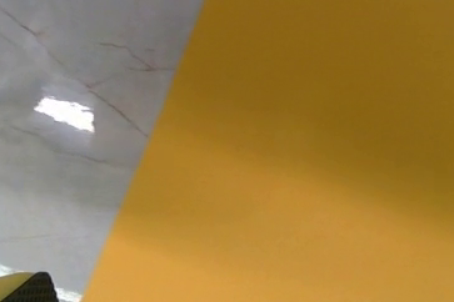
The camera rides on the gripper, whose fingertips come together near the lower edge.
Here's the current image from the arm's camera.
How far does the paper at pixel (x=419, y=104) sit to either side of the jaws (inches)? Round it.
right: 1

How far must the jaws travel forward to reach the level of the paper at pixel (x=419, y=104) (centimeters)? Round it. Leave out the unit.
2

